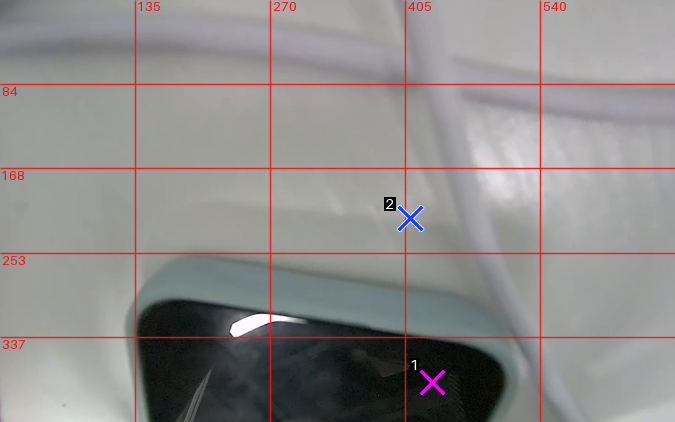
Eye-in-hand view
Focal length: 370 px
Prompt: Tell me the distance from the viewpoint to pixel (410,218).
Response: 69 mm

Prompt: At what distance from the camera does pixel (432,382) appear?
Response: 70 mm

